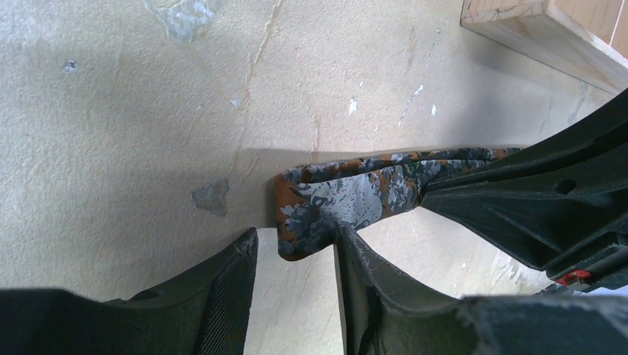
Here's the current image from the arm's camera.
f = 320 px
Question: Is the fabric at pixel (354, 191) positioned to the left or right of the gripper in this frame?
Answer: Right.

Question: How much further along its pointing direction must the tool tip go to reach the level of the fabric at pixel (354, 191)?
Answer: 2.4 centimetres.

